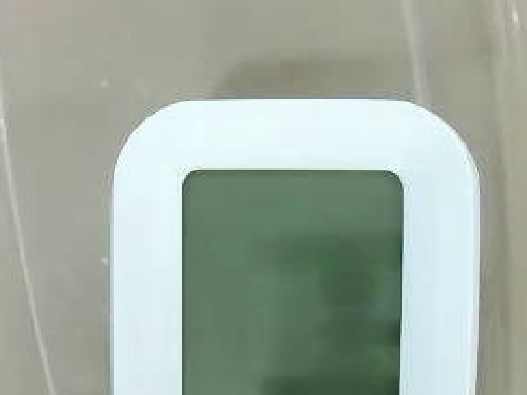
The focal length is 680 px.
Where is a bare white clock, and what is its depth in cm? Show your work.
Position in the image: (297, 388)
Opposite edges: (114, 387), (473, 387)
Span in the image = 473 - 114 = 359 px
Real span ~ 6.0 cm
Depth = focal length * real span / span in the image = 680 * 6.0 / 359 = 11.4 cm
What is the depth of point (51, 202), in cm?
18.4
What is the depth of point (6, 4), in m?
0.17
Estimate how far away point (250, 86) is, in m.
0.17
